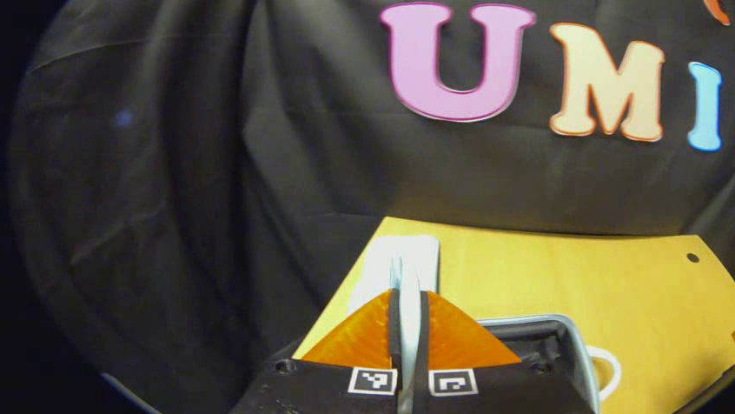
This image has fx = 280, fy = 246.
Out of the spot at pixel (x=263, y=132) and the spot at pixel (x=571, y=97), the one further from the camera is the spot at pixel (x=263, y=132).
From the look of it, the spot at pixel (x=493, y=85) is 51 cm from the camera.
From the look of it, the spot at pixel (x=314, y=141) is 75 cm from the camera.
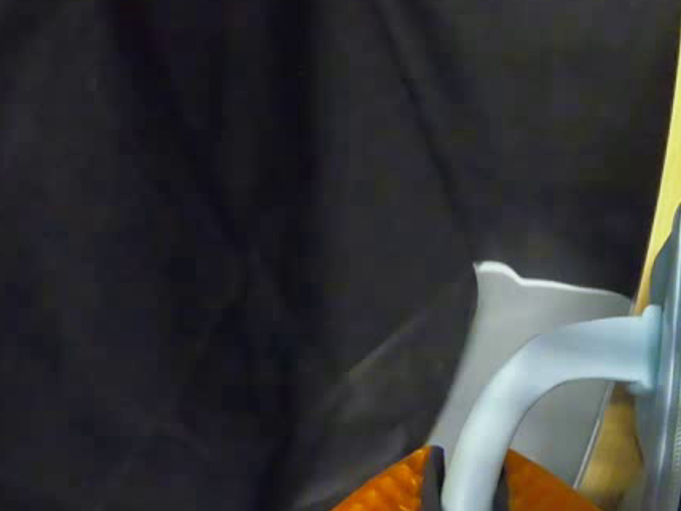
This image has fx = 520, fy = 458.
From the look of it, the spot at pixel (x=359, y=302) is 65 cm from the camera.
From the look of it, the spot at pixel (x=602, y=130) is 57 cm from the camera.
